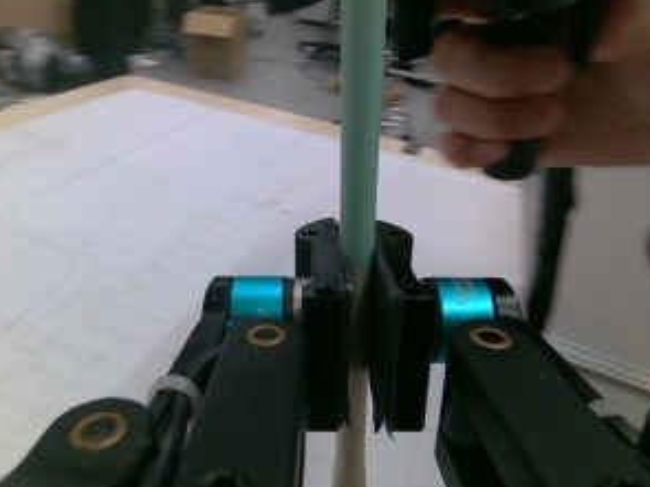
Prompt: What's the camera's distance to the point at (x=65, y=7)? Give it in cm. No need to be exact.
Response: 288 cm

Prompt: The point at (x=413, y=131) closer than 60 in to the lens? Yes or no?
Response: no

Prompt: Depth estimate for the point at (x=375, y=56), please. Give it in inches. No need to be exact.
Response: 3 in

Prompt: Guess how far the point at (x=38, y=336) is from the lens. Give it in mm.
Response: 253 mm

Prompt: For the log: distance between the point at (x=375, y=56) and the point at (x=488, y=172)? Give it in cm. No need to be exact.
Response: 14 cm

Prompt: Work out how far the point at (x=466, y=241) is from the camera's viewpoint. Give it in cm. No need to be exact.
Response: 41 cm

